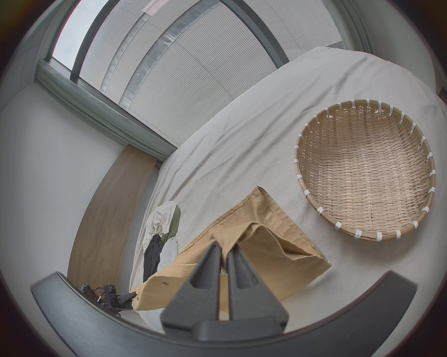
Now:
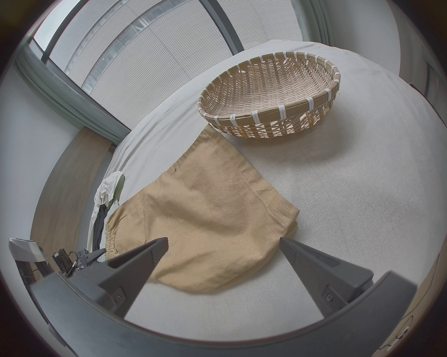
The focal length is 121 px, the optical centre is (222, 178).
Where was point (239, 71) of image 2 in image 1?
[327, 116]
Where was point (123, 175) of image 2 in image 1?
[177, 207]
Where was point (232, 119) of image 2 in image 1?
[355, 234]
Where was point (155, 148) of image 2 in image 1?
[217, 189]
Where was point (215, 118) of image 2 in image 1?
[334, 223]
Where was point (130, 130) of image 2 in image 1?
[175, 147]
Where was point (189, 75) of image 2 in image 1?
[233, 91]
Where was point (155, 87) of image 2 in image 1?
[198, 105]
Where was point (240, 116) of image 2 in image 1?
[363, 233]
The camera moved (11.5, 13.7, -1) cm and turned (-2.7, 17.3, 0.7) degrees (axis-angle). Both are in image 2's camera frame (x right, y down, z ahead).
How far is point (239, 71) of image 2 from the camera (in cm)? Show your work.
In image 1: (327, 116)
Lens distortion: too large to triangulate
Depth ≈ 26.0 cm
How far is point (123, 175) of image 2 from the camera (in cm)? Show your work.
In image 1: (177, 207)
Lens distortion: too large to triangulate
Depth ≈ 50.7 cm
